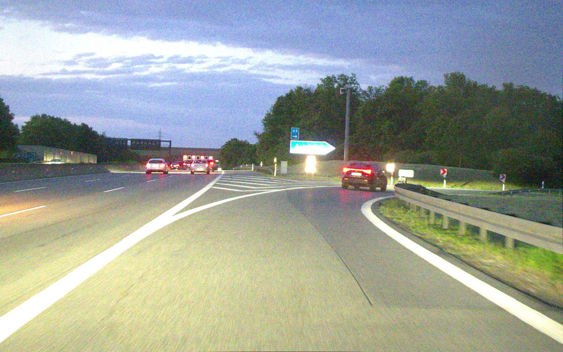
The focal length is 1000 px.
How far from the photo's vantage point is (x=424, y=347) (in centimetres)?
809

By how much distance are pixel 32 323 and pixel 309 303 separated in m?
2.88

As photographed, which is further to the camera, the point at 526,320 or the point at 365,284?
the point at 365,284

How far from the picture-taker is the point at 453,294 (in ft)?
36.7

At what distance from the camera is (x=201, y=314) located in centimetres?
954

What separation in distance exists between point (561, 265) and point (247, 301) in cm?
468

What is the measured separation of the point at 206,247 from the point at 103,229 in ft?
13.8

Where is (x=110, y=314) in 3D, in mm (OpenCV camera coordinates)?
(-1594, 1330, 9469)

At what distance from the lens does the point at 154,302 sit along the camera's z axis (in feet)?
33.7

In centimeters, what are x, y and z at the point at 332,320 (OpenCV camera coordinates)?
(48, 134, 916)

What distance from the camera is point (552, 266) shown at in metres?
13.1

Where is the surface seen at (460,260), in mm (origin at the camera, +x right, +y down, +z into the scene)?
(2709, 1310, 15047)

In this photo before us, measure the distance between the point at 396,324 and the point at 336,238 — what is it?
925cm

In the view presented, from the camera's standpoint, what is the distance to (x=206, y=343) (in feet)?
26.3

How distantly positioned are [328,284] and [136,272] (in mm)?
2513

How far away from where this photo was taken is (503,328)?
9.06 meters

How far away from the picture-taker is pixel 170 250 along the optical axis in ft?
51.3

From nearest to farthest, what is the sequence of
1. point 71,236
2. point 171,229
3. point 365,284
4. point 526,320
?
point 526,320, point 365,284, point 71,236, point 171,229

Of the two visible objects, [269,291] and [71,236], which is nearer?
[269,291]

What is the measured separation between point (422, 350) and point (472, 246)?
376 inches

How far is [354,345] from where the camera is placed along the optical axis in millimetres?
8086

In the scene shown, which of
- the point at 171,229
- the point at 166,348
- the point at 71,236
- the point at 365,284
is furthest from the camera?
the point at 171,229

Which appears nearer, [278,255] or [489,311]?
[489,311]
